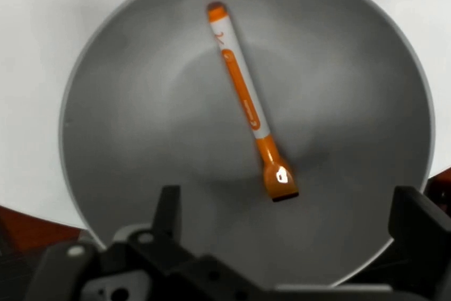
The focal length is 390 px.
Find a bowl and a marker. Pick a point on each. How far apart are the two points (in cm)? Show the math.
Bowl: at (123, 97), depth ≈ 20.1 cm
Marker: at (243, 86), depth ≈ 20.6 cm
Difference across the image ≈ 6.2 cm
Depth difference = 20.6 − 20.1 = 0.5 cm
Total distance = √(difference across the image² + depth difference²) = √(6.2² + 0.5²) = 6.2 cm
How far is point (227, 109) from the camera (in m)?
0.224
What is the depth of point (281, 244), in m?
0.214
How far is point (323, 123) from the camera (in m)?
0.223
